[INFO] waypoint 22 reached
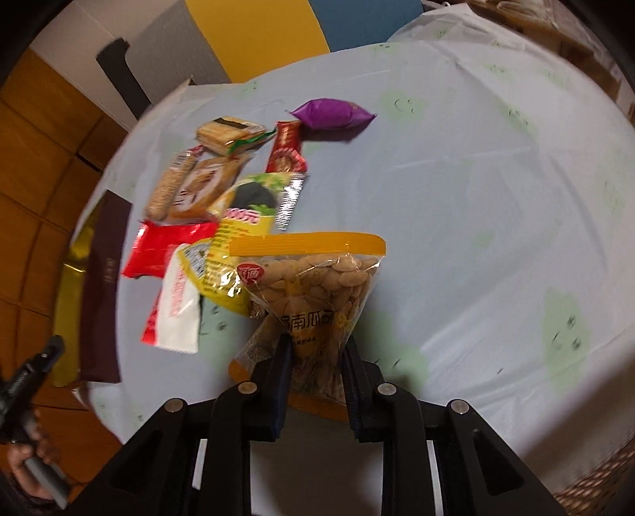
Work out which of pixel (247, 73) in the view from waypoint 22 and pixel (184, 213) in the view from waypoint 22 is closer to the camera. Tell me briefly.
Pixel (184, 213) in the view from waypoint 22, I think.
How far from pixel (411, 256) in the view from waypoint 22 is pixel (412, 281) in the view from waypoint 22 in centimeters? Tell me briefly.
About 1.5 cm.
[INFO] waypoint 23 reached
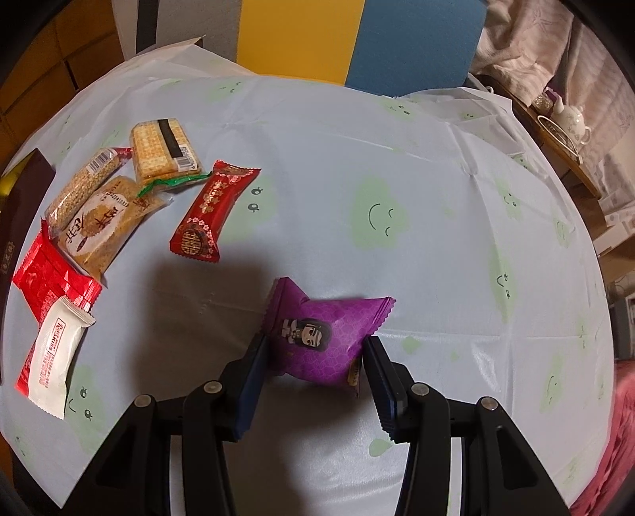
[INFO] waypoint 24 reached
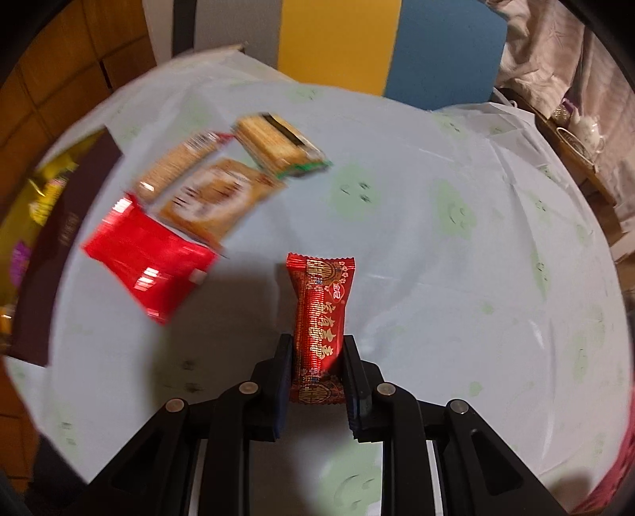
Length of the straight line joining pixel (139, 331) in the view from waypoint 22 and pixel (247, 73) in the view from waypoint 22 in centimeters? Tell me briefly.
Somewhere around 90.6 cm.
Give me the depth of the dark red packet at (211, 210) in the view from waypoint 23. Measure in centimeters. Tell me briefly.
13.5 cm from the camera.
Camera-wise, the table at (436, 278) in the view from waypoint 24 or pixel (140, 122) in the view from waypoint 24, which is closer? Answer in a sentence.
The table at (436, 278) in the view from waypoint 24 is in front.
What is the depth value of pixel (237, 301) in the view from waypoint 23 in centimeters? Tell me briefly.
Approximately 13.1 cm.
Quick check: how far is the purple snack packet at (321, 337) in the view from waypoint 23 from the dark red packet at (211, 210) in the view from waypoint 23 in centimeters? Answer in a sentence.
They're about 9.9 cm apart.
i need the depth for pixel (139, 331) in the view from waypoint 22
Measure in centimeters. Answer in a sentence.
I'd estimate 18.7 cm.
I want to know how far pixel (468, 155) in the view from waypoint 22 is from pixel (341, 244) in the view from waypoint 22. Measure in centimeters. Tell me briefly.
Somewhere around 13.3 cm.
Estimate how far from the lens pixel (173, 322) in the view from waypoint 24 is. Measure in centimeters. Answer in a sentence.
The camera is 14.2 cm from pixel (173, 322) in the view from waypoint 24.
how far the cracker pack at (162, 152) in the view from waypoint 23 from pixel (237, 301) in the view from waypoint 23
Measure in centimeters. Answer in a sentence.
It's about 13.0 cm.
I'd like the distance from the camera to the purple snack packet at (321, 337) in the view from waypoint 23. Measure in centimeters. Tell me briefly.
Somewhere near 10.5 cm.
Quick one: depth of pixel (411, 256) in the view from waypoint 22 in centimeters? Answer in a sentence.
Pixel (411, 256) in the view from waypoint 22 sits about 13.0 cm away.
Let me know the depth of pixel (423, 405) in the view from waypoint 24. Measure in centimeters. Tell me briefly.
Depth: 7.2 cm.
